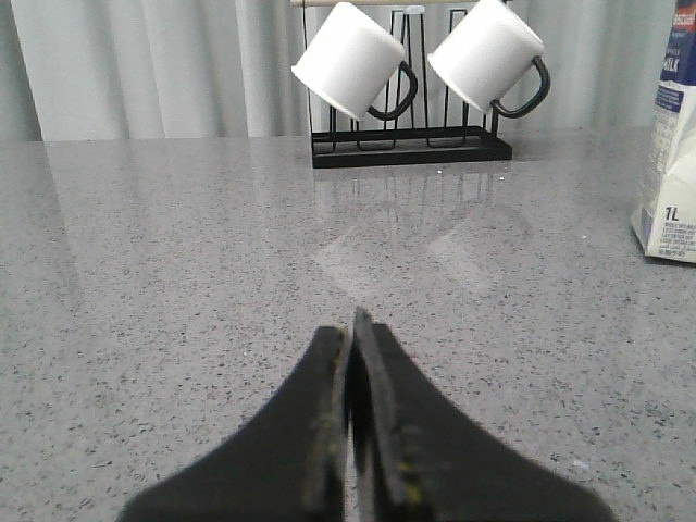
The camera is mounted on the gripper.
- Quick one: depth of the spot at pixel 128,274 (cm)? Answer in a sentence.
- By my estimate, the spot at pixel 128,274 is 35.9 cm from the camera.
- Quick one: depth of the spot at pixel 191,250 (cm)? Answer in a sentence.
- By my estimate, the spot at pixel 191,250 is 39.3 cm from the camera.
- Quick one: depth of the spot at pixel 570,477 (cm)? Answer in a sentence.
- By my estimate, the spot at pixel 570,477 is 19.4 cm from the camera.
- Quick one: depth of the spot at pixel 12,99 (cm)? Answer in a sentence.
- By my estimate, the spot at pixel 12,99 is 74.7 cm from the camera.
- Quick one: depth of the spot at pixel 650,286 (cm)? Answer in a sentence.
- By my estimate, the spot at pixel 650,286 is 32.4 cm from the camera.
- Quick one: depth of the spot at pixel 566,382 (cm)? Answer in a sentence.
- By my estimate, the spot at pixel 566,382 is 24.4 cm from the camera.
- Let me know the depth of the spot at pixel 85,309. Report lengths in cm. Answer in a sentence.
- The spot at pixel 85,309 lies at roughly 31.7 cm from the camera.
